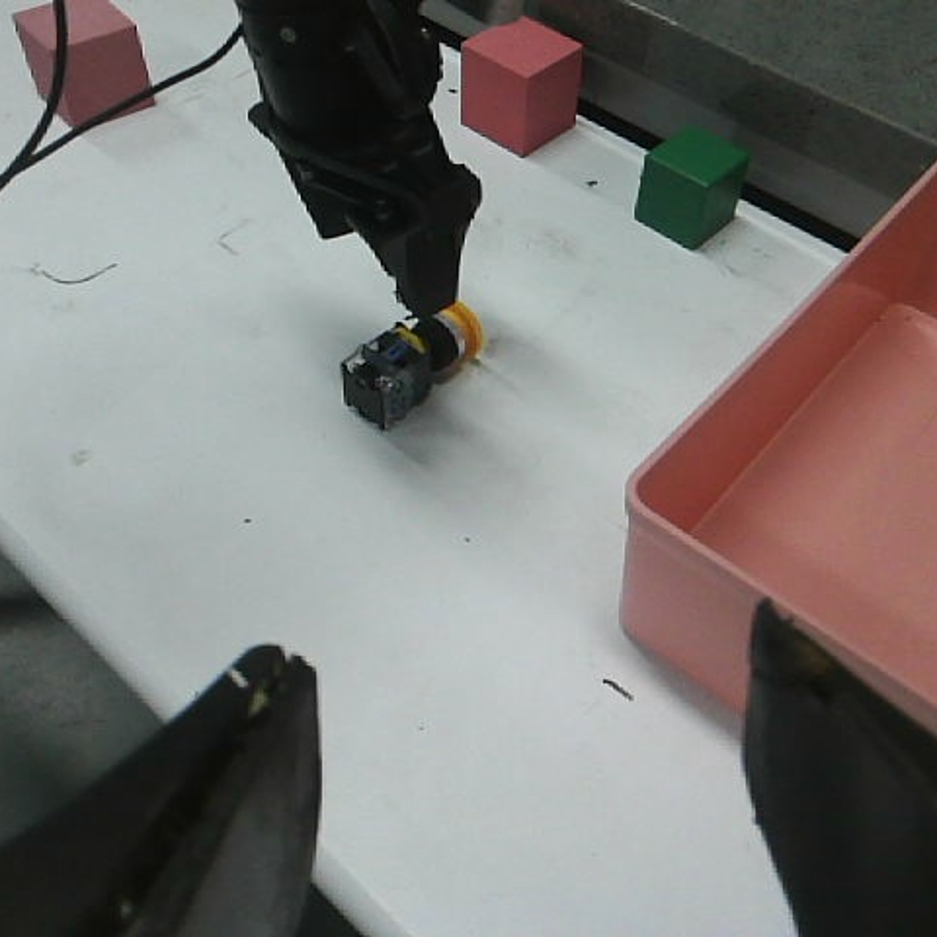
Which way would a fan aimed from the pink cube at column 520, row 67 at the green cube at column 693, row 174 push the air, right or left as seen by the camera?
Right.
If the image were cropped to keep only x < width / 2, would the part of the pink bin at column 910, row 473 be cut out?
Yes.
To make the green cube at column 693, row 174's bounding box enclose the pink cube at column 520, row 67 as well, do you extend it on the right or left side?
Left.
